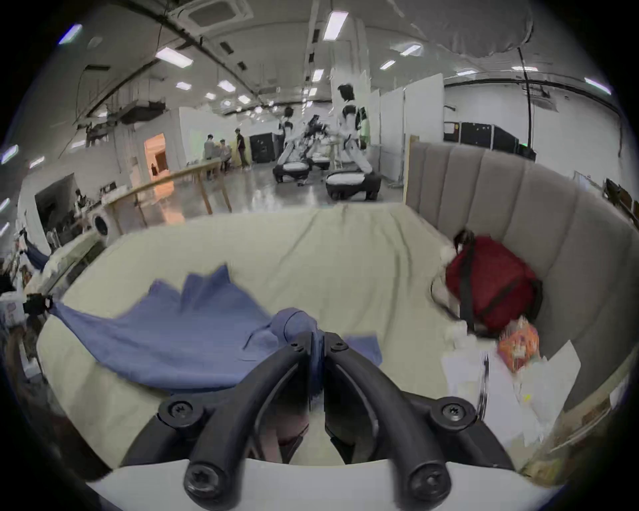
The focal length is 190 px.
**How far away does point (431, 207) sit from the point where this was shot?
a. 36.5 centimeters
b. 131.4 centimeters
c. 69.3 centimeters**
c

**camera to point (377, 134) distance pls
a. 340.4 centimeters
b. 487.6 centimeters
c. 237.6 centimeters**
a

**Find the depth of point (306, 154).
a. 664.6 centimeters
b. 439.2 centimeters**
b

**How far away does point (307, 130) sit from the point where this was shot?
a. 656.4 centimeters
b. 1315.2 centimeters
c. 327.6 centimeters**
c

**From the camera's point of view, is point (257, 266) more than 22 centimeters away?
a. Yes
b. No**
a

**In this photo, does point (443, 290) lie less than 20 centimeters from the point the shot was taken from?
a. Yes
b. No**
b

